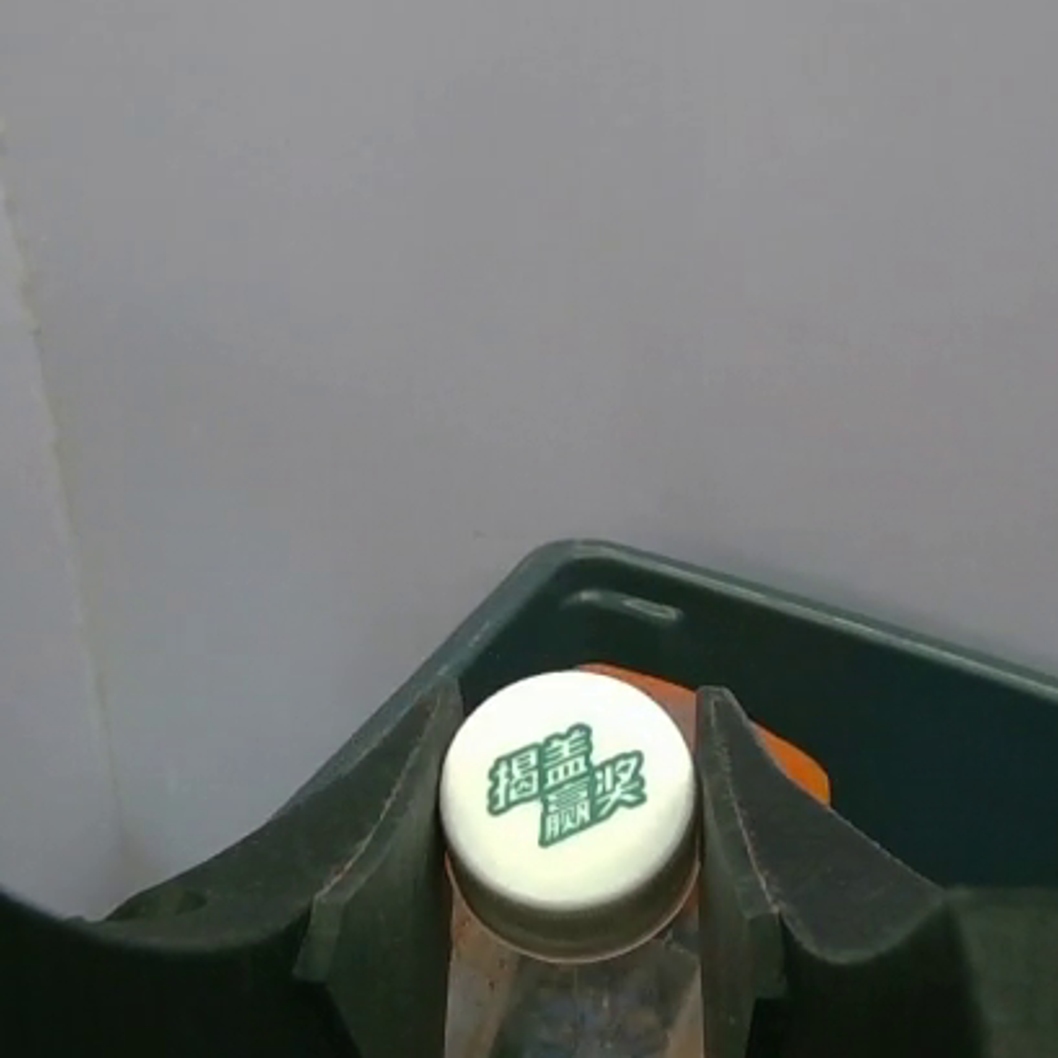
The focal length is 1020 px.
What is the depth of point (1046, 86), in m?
0.24
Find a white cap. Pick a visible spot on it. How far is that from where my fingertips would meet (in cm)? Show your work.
Where the fingertips would meet: at (583, 713), depth ≈ 14.9 cm
White cap: at (565, 772), depth ≈ 11.1 cm
Ahead = object depth - fingertip depth = 11.1 - 14.9 = -3.8 cm
Right of the fingertips ≈ 0.0 cm
Down from the fingertips ≈ 0.2 cm
Distance = √(ahead² + right² + down²) = √((-3.8)² + 0.0² + 0.2²) = 3.8 cm
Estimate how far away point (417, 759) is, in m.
0.11
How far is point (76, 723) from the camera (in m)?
0.50
